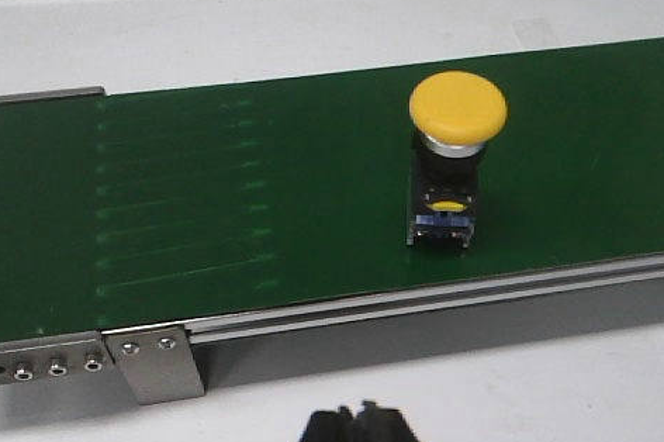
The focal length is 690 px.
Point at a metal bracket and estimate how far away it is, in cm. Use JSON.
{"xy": [154, 359], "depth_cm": 31.8}
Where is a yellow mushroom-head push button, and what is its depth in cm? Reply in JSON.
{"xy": [457, 109], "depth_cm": 27.3}
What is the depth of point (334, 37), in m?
0.519
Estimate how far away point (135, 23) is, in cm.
51.9
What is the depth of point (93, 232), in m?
0.326
